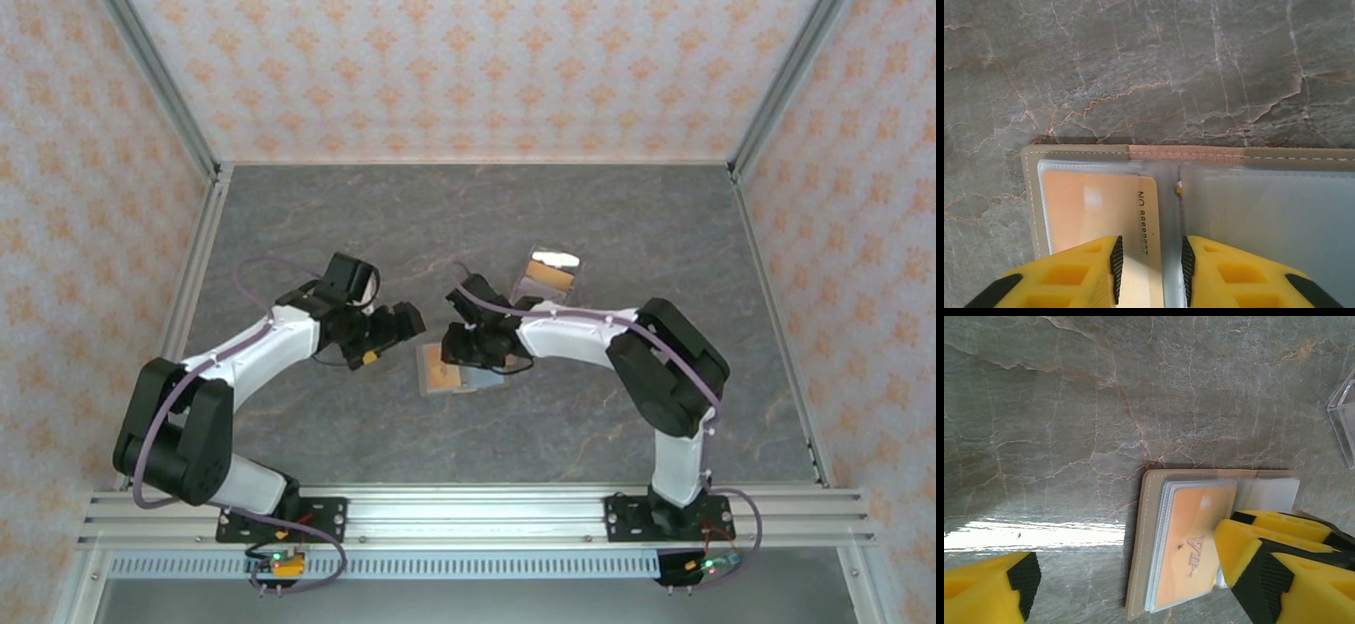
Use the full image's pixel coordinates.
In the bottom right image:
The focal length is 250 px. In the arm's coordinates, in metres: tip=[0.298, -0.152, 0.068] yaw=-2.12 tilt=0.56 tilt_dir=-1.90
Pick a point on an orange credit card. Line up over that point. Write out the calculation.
Orange credit card: at (1191, 548)
Spot straight below the gripper: (1096, 505)
Offset right in the picture ≈ 0.059 m
Offset up in the picture ≈ -0.043 m
Picture right, in the arm's axes = (cos(yaw), sin(yaw)) = (cos(-2.12), sin(-2.12)) = (-0.522, -0.853)
Picture up, in the arm's axes = (-sin(yaw), cos(yaw)) = (0.853, -0.522)
Move = offset right * picture right + offset up * picture up = 0.059 * (-0.522, -0.853) + (-0.043) * (0.853, -0.522) = (-0.067, -0.028) m
Target = tip + move = (0.298, -0.152) + (-0.067, -0.028) = (0.231, -0.180) m
Distance to move = sqrt((-0.067)^2 + (-0.028)^2) = 0.073 m
Already lined up (within 0.02 m)? 0.073 >= 0.02, so no
